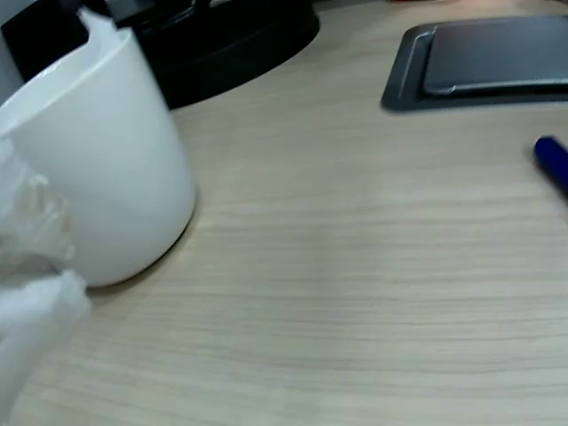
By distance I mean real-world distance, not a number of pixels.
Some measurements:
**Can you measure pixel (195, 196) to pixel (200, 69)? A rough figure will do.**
~12 centimeters.

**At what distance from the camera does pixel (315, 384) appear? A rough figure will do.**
~14 centimeters.

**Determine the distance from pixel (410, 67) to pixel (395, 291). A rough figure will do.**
~15 centimeters.

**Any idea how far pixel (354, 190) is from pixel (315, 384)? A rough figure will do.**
~8 centimeters.

